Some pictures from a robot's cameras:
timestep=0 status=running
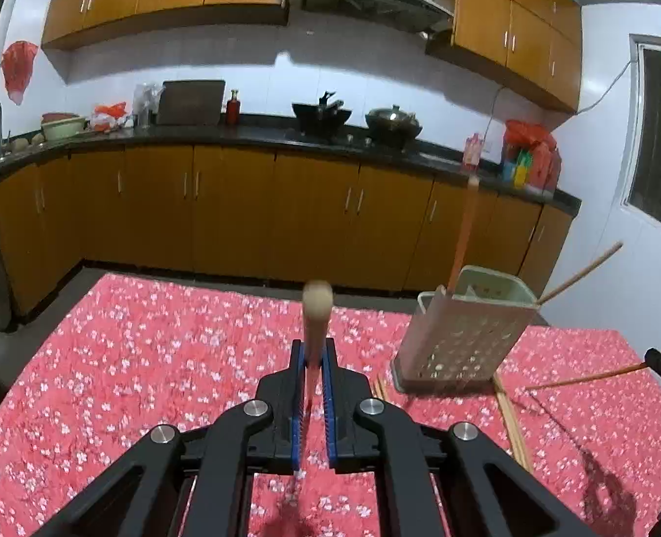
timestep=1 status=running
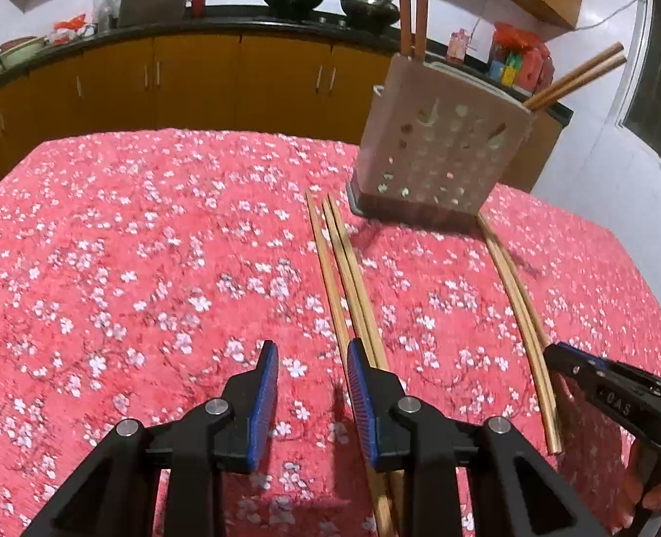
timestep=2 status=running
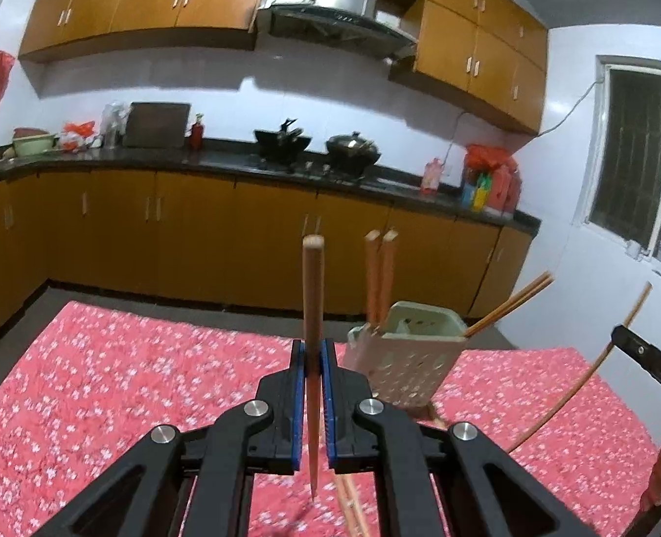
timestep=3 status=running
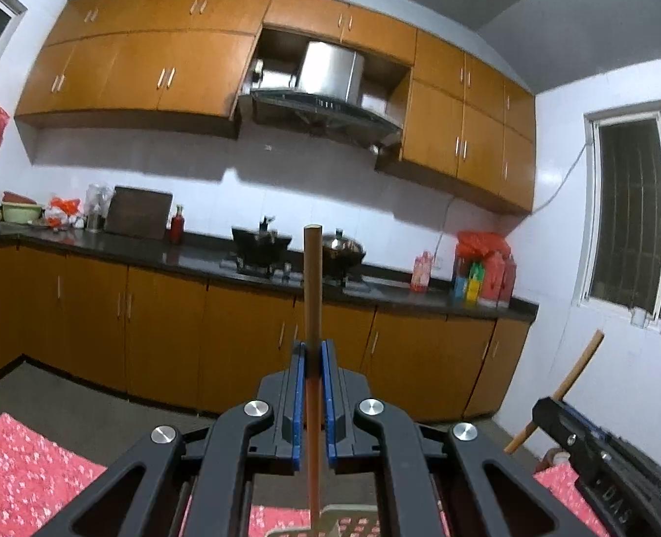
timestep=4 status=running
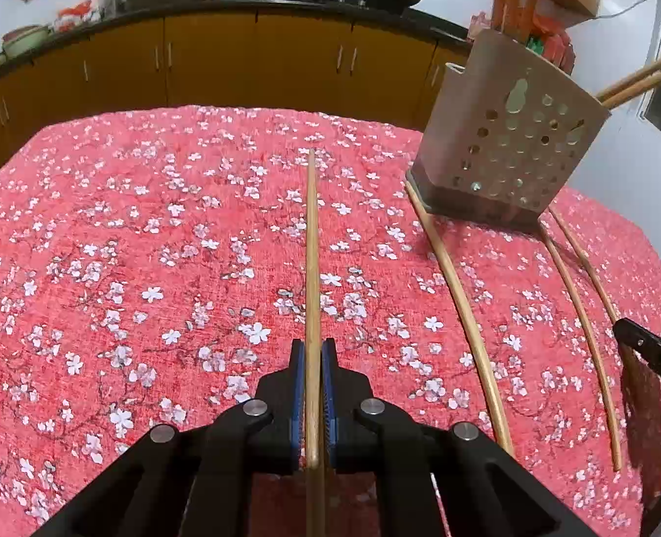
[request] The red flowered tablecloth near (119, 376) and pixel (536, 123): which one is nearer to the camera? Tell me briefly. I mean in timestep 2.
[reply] the red flowered tablecloth near (119, 376)
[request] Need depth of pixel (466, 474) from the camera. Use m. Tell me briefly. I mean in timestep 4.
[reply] Somewhere near 0.05 m.
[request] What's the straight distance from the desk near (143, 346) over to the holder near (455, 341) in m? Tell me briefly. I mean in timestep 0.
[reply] Approximately 0.35 m.
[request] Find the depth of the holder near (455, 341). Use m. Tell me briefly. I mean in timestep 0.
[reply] Its depth is about 0.29 m.
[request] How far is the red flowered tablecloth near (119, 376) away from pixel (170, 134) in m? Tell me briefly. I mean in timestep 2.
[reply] Around 1.70 m.
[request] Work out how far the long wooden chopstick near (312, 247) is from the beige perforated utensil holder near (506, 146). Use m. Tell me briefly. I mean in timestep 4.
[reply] About 0.15 m.
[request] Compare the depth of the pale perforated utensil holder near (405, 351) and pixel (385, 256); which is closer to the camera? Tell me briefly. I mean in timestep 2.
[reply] Pixel (385, 256), I think.
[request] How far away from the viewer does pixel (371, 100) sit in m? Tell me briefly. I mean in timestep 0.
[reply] 1.66 m, roughly.
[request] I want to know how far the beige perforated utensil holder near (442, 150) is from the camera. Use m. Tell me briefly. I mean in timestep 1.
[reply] 0.22 m, roughly.
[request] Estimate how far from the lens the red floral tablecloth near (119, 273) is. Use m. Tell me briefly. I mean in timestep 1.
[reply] Close to 0.17 m.
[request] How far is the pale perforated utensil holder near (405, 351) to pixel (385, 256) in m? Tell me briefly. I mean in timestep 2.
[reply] About 0.13 m, straight-line.
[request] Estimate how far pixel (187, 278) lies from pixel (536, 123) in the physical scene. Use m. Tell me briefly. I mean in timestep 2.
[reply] ~2.51 m
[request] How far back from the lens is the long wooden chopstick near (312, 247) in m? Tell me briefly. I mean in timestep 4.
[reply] 0.17 m.
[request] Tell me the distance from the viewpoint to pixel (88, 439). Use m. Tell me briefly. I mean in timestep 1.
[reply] Depth: 0.09 m.
